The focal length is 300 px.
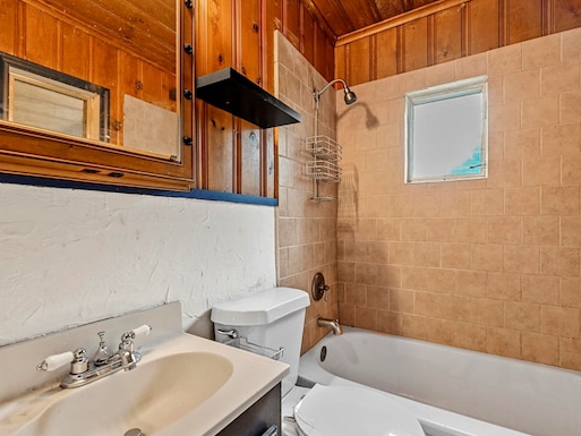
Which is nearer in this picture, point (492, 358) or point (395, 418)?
point (395, 418)

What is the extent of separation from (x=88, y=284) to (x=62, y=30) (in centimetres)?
67

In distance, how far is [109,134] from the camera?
0.88 m

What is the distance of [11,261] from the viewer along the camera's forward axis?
708mm

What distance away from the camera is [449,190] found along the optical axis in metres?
1.89

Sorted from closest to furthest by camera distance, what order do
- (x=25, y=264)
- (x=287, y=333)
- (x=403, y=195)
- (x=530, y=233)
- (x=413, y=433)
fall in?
(x=25, y=264), (x=413, y=433), (x=287, y=333), (x=530, y=233), (x=403, y=195)

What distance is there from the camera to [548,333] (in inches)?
64.3

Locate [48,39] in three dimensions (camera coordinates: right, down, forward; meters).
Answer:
(-0.60, -0.44, 0.77)

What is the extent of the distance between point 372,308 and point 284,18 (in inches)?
76.1

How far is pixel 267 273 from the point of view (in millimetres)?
1510

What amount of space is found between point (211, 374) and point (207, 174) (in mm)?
728

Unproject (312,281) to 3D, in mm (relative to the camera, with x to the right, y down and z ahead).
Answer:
(139, 405, 1897)

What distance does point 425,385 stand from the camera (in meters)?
1.85

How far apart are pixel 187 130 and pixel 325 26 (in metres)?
1.56

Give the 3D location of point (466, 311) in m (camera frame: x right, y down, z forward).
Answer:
(1.10, 0.59, 1.84)

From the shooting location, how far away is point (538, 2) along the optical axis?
5.54 feet

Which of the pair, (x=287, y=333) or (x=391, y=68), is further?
(x=391, y=68)

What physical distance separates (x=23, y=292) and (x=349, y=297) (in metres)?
1.92

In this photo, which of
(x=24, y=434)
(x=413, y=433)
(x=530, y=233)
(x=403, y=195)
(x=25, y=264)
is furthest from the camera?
(x=403, y=195)

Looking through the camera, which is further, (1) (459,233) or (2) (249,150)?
(1) (459,233)

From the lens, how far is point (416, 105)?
210 centimetres

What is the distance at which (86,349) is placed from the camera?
816mm

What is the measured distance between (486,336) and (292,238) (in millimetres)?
1326
